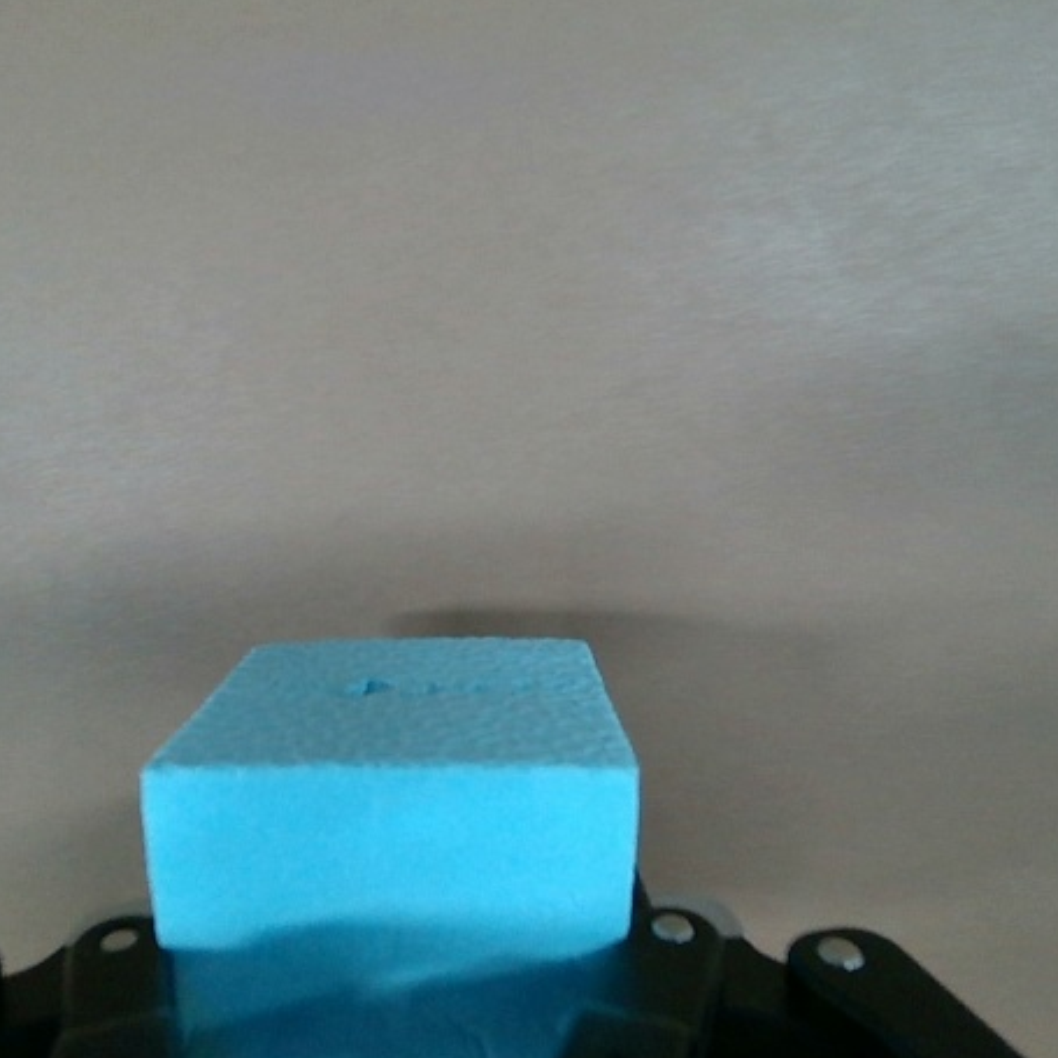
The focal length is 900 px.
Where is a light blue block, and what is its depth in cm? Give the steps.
Position in the image: (377, 810)
Endpoints: (146, 845), (635, 770)
Size in the image = √((635 − 146)² + (845 − 770)²) = 495 px
Actual size ≈ 5.8 cm
Depth = focal length × actual size ÷ size in the image = 900 × 5.8 ÷ 495 = 10.5 cm
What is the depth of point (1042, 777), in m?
0.178
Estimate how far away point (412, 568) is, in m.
0.186
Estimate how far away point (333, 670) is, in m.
0.142
